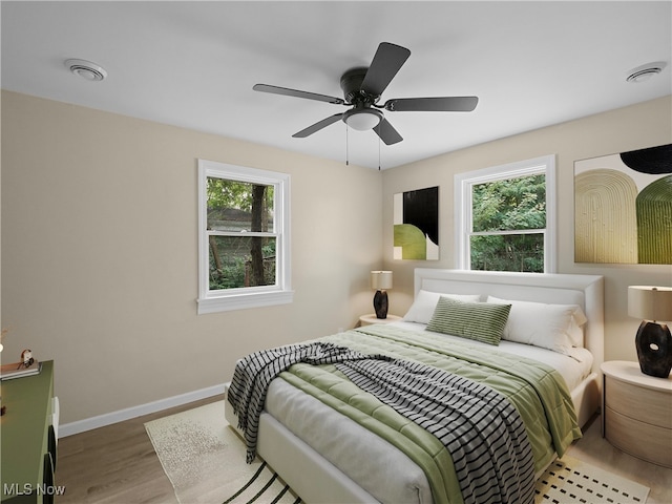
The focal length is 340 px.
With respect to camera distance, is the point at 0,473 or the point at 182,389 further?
the point at 182,389

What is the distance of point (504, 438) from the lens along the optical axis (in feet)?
5.55

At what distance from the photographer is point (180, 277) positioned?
10.5ft

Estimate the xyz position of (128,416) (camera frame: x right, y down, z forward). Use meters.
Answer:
(-1.76, 1.40, 2.91)

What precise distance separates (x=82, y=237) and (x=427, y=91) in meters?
2.91

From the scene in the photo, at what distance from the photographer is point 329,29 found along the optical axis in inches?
71.8

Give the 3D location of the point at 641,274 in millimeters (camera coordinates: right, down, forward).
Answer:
(2431, 180, 2729)

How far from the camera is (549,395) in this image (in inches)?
84.0

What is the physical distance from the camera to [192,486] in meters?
2.08

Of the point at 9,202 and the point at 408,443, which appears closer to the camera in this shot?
the point at 408,443

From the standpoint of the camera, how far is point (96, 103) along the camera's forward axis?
2.67 metres

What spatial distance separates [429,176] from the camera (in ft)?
14.0

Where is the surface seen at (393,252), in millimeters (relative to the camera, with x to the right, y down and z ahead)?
(795, 7, 4754)

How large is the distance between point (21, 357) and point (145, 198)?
4.76ft

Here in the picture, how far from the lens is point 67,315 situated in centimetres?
267

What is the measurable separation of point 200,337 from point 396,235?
277cm

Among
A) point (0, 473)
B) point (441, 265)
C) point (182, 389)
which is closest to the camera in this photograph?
point (0, 473)

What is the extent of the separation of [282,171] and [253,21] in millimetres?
2159

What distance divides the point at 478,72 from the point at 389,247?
2813mm

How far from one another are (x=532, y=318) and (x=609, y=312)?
640 millimetres

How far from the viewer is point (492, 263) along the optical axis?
3793 mm

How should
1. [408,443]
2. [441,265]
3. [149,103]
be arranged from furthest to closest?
1. [441,265]
2. [149,103]
3. [408,443]

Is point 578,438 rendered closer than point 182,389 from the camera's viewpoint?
Yes
